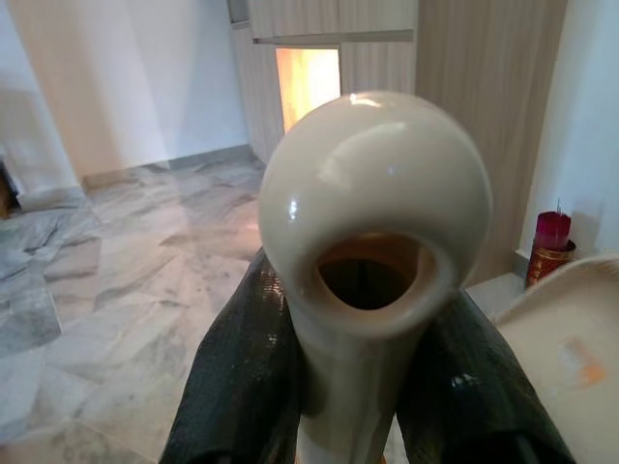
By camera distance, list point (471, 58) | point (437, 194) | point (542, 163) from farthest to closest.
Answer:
1. point (542, 163)
2. point (471, 58)
3. point (437, 194)

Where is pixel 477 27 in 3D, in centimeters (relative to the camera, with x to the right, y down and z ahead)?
(37.6, -46.8, 90.2)

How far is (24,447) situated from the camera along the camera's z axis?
0.906 meters

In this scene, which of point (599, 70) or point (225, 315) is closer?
point (225, 315)

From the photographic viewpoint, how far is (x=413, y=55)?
2.901 ft

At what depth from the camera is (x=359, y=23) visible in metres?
1.050

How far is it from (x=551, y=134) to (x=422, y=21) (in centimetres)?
51.8

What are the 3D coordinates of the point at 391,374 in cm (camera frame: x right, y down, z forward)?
(1.3, 2.4, 6.5)

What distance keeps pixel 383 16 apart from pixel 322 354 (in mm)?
1048

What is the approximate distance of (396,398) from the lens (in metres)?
0.072

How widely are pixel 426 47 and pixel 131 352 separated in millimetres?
1126

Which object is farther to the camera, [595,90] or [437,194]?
[595,90]

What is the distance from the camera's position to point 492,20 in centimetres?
90.8

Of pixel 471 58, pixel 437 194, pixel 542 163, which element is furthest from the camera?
pixel 542 163

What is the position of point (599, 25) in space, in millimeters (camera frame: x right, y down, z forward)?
(664, -479, 919)

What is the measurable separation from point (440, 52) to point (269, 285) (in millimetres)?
973

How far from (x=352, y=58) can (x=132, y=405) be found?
43.25 inches

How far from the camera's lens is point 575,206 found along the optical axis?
3.512 ft

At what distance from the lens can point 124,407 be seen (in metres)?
0.976

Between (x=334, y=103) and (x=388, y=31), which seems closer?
(x=334, y=103)

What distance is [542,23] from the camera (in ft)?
3.151

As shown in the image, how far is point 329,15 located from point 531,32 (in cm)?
56.5

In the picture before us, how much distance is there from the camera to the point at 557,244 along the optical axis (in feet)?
3.364
